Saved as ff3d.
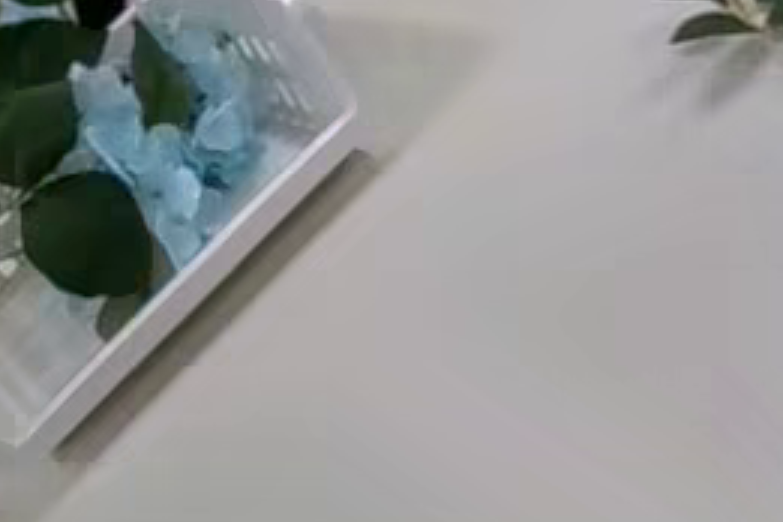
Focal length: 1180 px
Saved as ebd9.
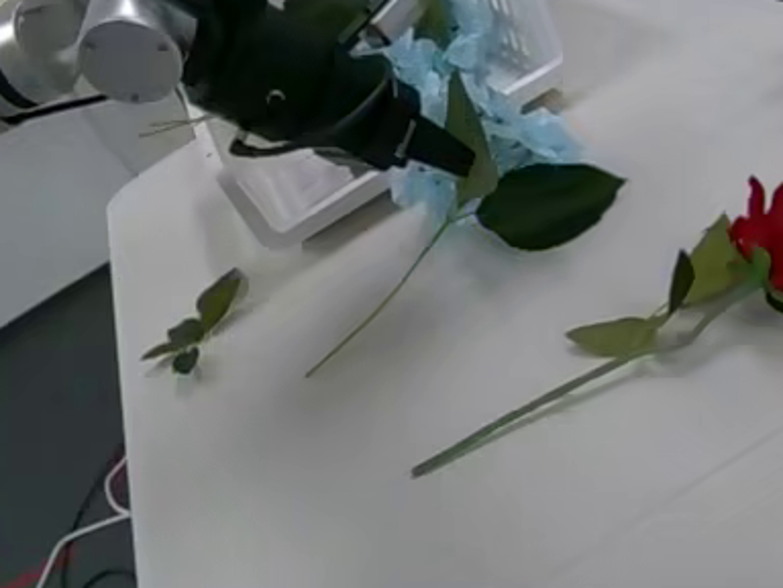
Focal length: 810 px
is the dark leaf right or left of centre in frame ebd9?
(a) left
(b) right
b
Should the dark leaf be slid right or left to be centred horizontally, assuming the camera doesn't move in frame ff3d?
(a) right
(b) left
a
